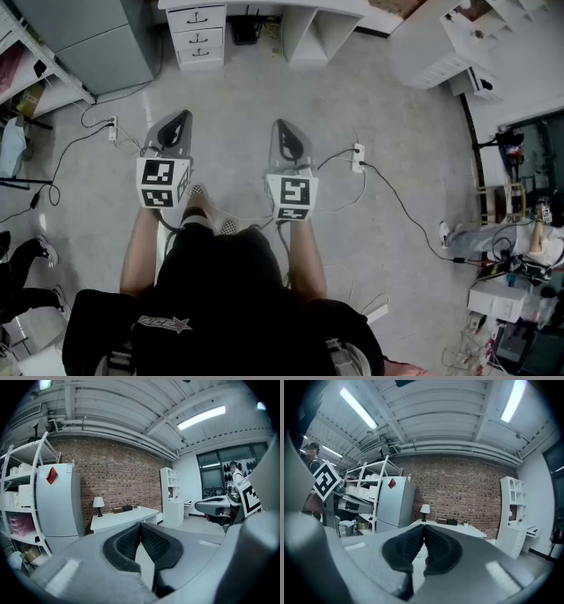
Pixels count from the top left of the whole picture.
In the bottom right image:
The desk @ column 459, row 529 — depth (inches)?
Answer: About 39.8in from the camera.
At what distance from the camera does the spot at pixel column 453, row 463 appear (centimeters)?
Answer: 158.0cm or so.
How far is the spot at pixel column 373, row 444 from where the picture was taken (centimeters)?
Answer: It's roughly 153.2cm from the lens.
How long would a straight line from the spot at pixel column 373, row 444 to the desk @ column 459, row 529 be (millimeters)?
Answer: Straight line: 3189mm.
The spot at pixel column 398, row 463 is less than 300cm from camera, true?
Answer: yes
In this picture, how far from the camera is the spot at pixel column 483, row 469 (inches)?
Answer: 53.9in from the camera.
